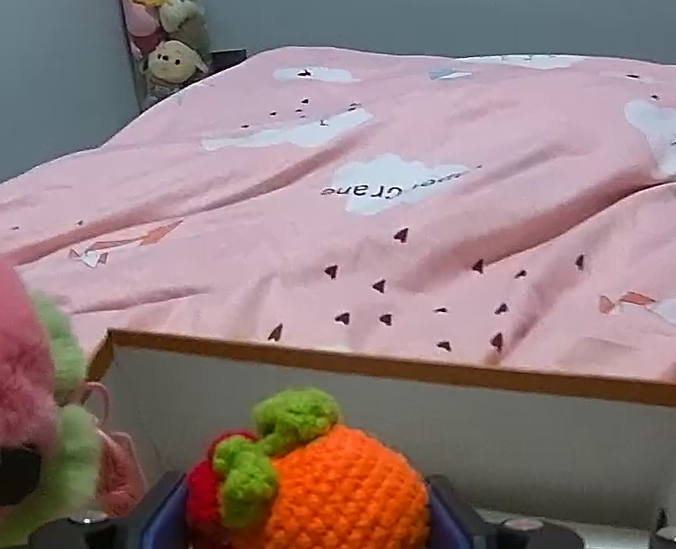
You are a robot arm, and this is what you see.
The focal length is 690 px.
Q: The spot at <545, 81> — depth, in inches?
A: 32.1in
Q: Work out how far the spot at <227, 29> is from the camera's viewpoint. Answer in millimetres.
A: 2279mm
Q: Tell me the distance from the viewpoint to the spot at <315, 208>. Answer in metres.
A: 0.711m
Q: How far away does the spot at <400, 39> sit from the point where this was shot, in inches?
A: 82.6in
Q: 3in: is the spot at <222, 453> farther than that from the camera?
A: yes
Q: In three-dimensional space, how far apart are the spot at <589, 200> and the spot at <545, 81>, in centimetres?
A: 24.8cm
